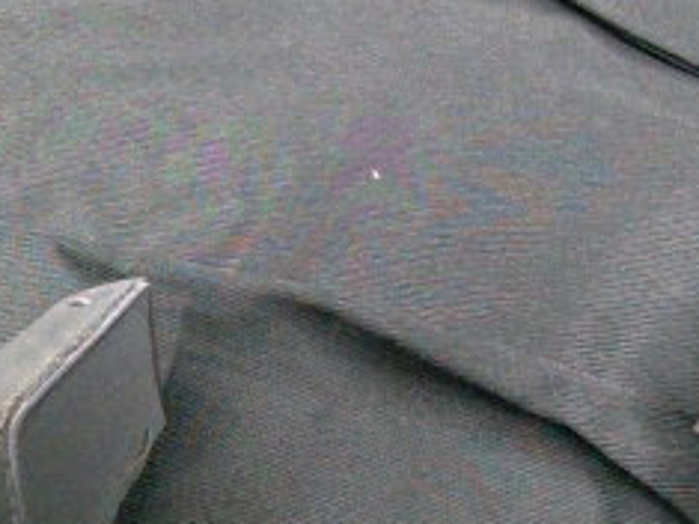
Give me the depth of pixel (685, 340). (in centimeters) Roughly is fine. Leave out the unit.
10
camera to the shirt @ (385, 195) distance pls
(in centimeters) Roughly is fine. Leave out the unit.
12
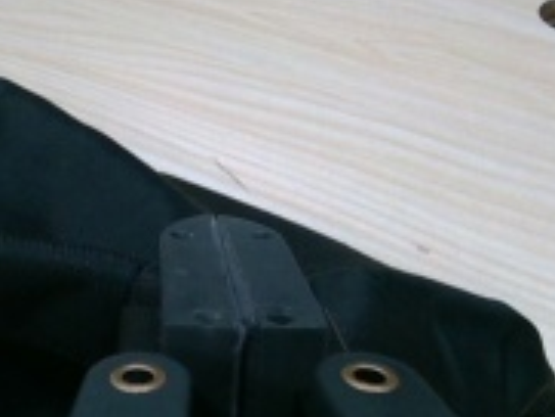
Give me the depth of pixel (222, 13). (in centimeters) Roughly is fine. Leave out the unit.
42
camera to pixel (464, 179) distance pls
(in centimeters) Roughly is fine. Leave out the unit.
31
